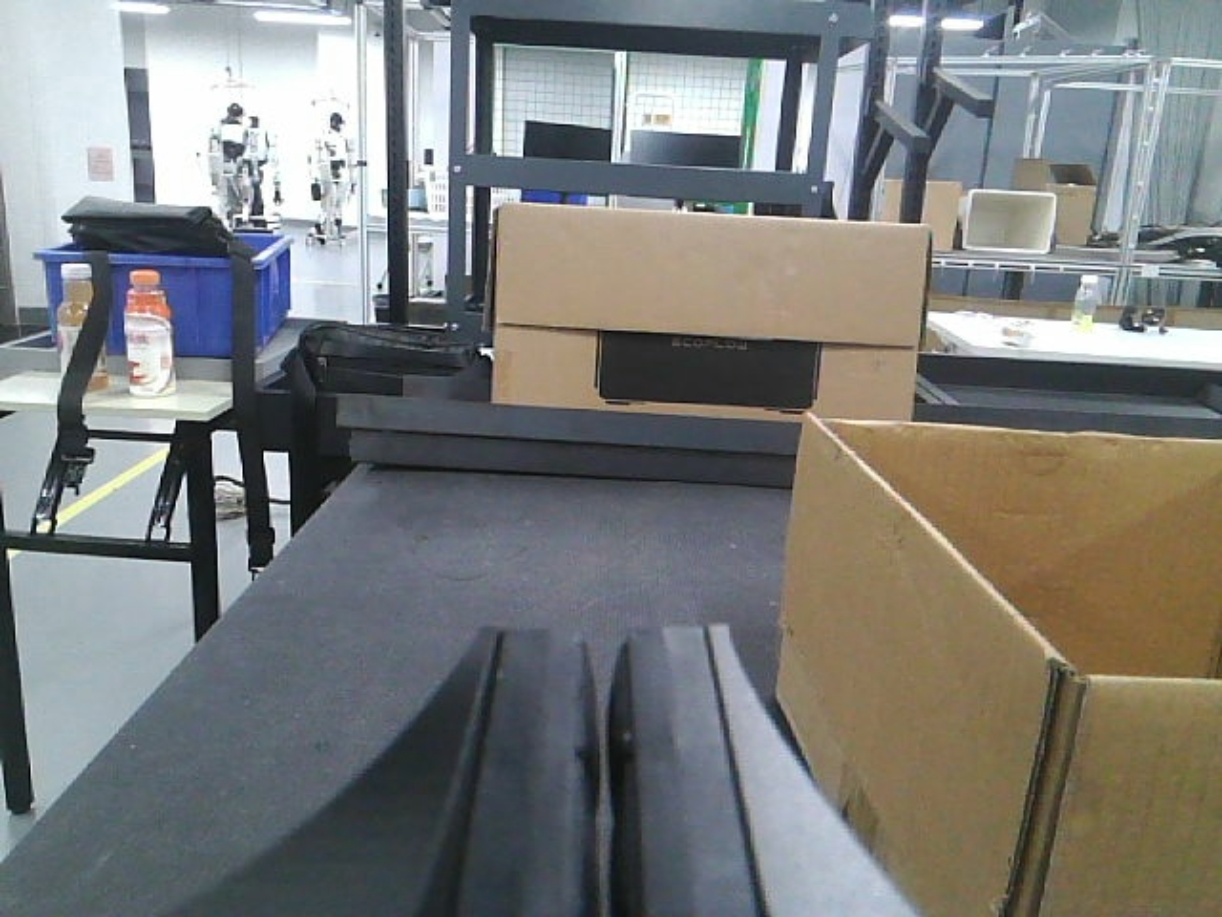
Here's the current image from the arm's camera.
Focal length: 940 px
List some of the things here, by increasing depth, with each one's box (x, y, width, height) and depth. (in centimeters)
1. closed cardboard box: [779, 418, 443, 499], 33.4 cm
2. closed cardboard box: [493, 204, 437, 216], 103.3 cm
3. plastic bottle: [124, 269, 52, 128], 138.4 cm
4. plastic bottle: [55, 264, 54, 128], 142.8 cm
5. black bag: [283, 323, 208, 210], 146.2 cm
6. blue plastic crate: [34, 233, 256, 124], 148.6 cm
7. black bag: [61, 197, 187, 61], 148.6 cm

